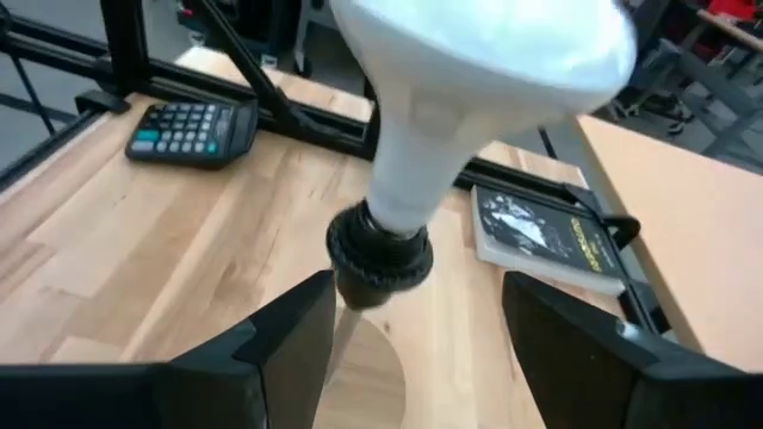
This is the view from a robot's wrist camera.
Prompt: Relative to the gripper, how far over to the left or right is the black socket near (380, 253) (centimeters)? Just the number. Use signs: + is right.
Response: -1.2

